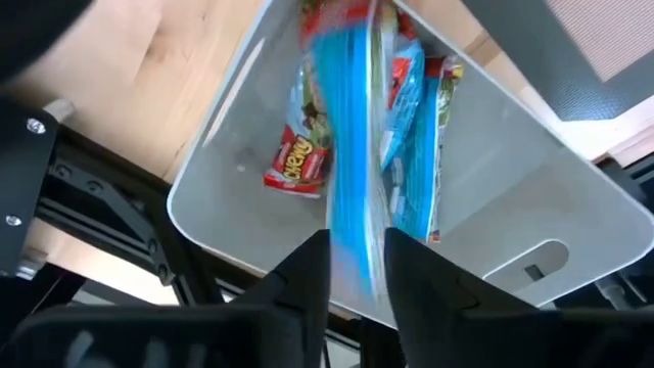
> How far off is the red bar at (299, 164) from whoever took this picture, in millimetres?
Roughly 208 millimetres from the viewpoint.
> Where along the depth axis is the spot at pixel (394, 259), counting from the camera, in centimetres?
I'd estimate 9.1 centimetres.
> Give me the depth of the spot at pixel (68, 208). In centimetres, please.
It's about 24.9 centimetres away.
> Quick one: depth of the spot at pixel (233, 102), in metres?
I'd estimate 0.202 metres.
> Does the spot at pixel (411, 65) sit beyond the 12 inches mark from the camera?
No
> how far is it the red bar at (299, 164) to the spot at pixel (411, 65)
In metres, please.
Just about 0.093 metres.
